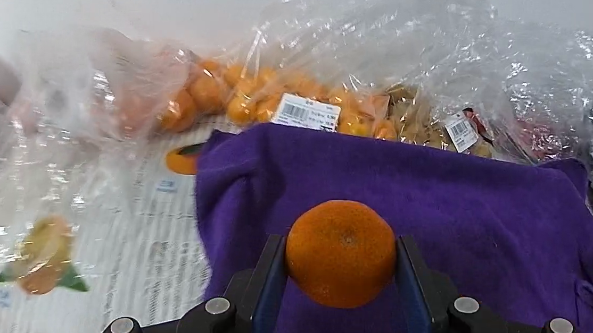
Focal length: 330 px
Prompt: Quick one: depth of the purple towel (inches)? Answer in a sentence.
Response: The depth is 10.4 inches.

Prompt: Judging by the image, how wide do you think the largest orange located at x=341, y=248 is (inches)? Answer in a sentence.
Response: My estimate is 1.5 inches.

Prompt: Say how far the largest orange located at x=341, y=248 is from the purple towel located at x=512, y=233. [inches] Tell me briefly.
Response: Somewhere around 8.8 inches.

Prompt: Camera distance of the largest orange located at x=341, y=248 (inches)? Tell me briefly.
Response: 4.2 inches.

